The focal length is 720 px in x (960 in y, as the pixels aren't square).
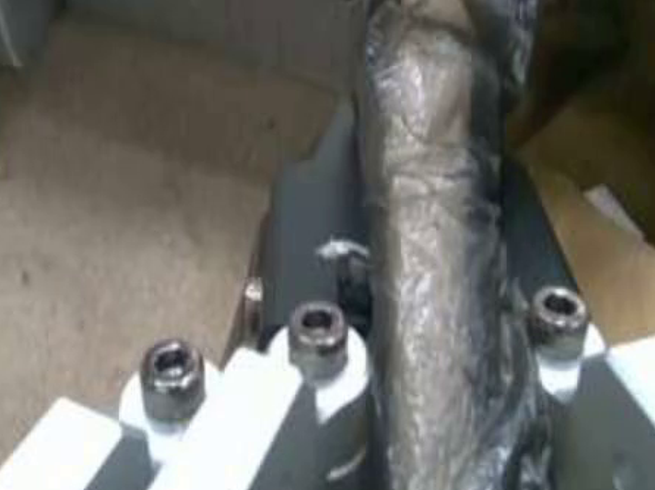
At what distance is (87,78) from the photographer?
70.8 cm

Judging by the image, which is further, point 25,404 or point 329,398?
point 25,404

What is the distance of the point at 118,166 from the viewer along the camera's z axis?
649mm

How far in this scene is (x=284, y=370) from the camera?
0.305 ft

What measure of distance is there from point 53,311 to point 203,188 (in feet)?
0.489

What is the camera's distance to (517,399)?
10.2 cm

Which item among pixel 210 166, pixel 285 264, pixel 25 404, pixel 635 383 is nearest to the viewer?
pixel 635 383

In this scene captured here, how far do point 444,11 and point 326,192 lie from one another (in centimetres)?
3.0

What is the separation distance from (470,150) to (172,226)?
20.57 inches

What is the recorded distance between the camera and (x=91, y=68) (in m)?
0.714

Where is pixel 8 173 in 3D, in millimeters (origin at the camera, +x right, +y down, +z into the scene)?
(-291, -49, 641)

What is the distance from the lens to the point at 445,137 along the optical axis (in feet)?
0.366

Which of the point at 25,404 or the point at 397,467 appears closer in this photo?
the point at 397,467

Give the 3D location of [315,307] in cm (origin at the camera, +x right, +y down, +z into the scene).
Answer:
(-0.2, 0.7, 10.4)

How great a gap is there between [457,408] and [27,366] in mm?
514

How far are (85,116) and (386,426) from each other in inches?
25.16

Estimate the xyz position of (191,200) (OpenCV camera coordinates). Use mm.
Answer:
(-119, -30, 629)

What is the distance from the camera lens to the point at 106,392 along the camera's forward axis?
1.747 ft

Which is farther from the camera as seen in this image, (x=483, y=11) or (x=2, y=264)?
(x=2, y=264)

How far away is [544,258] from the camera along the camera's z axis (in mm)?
117

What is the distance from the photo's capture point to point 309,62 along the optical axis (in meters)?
0.681

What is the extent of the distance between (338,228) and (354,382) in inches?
0.94

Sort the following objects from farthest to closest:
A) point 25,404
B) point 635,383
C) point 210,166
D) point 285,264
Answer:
point 210,166 → point 25,404 → point 285,264 → point 635,383
